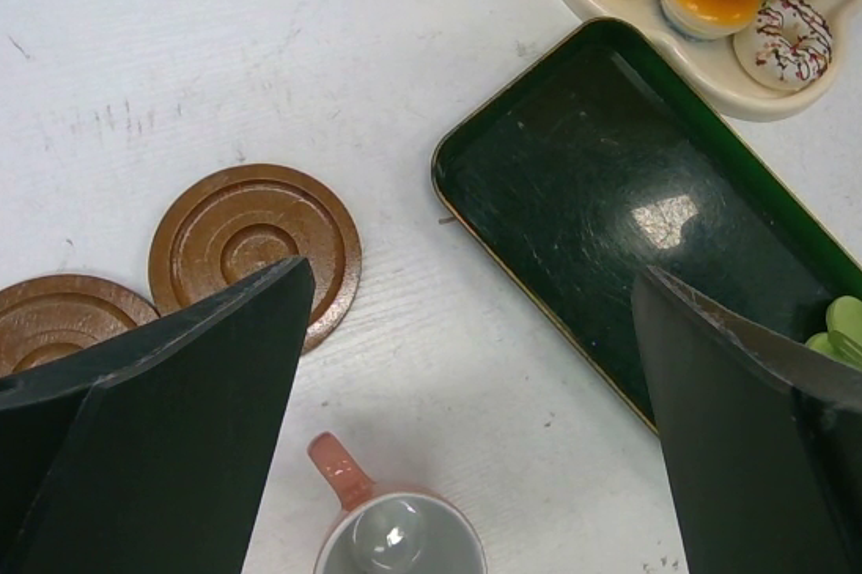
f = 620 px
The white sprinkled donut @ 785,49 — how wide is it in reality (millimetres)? 61 mm or so.
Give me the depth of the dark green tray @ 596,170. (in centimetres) It's 40.0 cm away.
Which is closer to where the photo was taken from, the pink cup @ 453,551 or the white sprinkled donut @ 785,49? That's the pink cup.
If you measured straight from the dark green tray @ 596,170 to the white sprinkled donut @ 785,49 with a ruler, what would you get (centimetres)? Looks like 15.9 cm.
